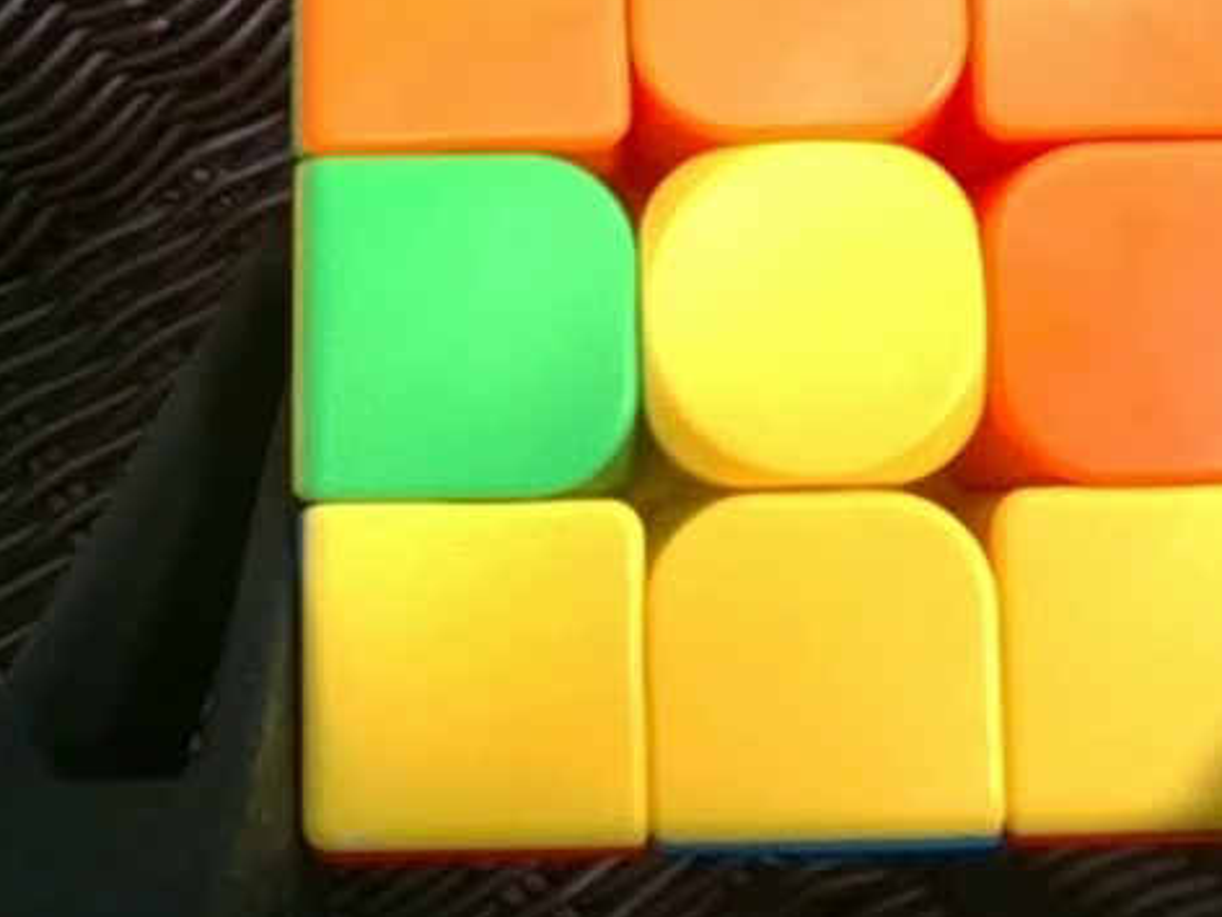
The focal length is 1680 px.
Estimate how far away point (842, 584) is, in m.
0.096
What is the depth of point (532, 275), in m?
0.098
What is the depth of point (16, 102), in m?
0.204
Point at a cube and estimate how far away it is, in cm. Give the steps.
Location: (467, 249)
Opposite edges: (464, 156), (464, 498)
Span in the image = 498 - 156 = 342 px
Real span ~ 2.0 cm
Distance from the camera = focal length * real span / span in the image = 1680 * 2.0 / 342 = 9.8 cm
